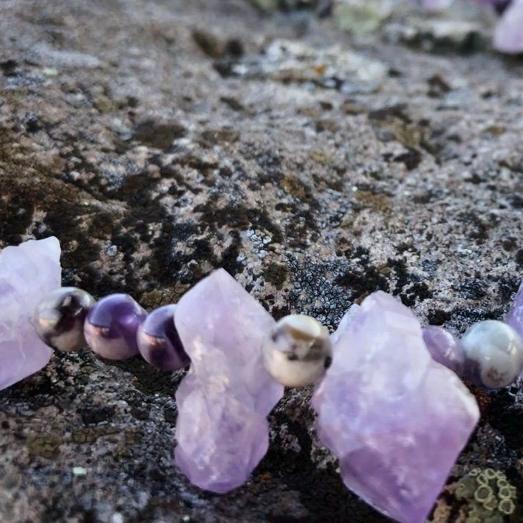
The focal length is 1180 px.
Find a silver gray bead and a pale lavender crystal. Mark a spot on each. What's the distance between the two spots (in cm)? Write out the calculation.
Silver gray bead: pixel (297, 351), depth: about 13.2 cm
Pale lavender crystal: pixel (222, 384), depth: about 13.5 cm
Gap in the image plane: about 1.0 cm
Depth gap = 13.5 - 13.2 = 0.3 cm
Total distance = sqrt(gap in the image plane^2 + depth gap^2) = sqrt(1.0^2 + 0.3^2) = 1.0 cm
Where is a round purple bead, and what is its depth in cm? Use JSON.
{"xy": [114, 327], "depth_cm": 13.8}
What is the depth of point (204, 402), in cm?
13.4
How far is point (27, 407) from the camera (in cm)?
13.6
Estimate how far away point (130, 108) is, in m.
0.17
